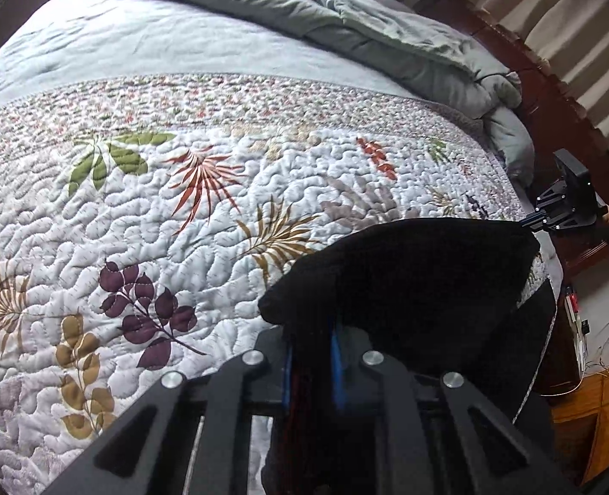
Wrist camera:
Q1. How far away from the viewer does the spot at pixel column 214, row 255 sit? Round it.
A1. approximately 21 cm

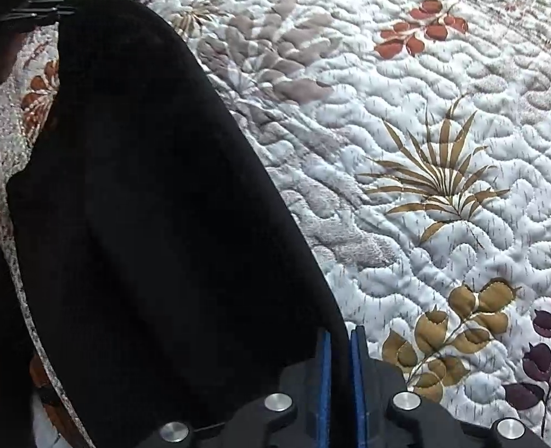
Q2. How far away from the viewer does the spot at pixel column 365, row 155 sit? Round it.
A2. approximately 23 cm

